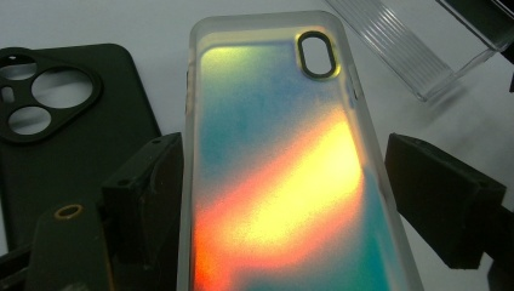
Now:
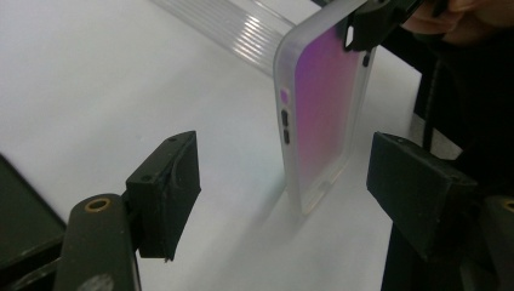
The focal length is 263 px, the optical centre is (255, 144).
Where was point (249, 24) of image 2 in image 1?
[383, 16]
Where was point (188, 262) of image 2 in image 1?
hidden
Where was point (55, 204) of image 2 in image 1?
[156, 116]
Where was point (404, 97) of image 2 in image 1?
out of view
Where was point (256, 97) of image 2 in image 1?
[376, 89]
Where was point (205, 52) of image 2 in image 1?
hidden
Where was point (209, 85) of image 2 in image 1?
hidden
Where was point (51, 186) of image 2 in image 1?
[158, 98]
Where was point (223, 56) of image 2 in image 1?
[351, 38]
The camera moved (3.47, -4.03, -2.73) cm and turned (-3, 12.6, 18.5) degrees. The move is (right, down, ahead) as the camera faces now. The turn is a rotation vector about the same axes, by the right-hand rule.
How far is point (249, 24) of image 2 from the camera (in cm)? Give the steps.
In image 1: (383, 16)
Lens distortion: small
With the camera's turn undone = (383, 16) rotated by (3, -12.6, -18.5) degrees = (275, -17)
Parallax in y = -17 - 24 = -41 px
Pixels from centre = -17 - 144 = -161 px
Depth = (focal length * move down - pixels from centre * move ahead) / parallax = (263 * (-4.03) - (-161) * (-2.73)) / (-41) = (-1059.89 - 439.53) / (-41) = -1499.42 / (-41) = 36.6 cm
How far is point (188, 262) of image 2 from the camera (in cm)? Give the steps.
In image 1: hidden, so can't triangulate
Estimated depth ~ 18.8 cm
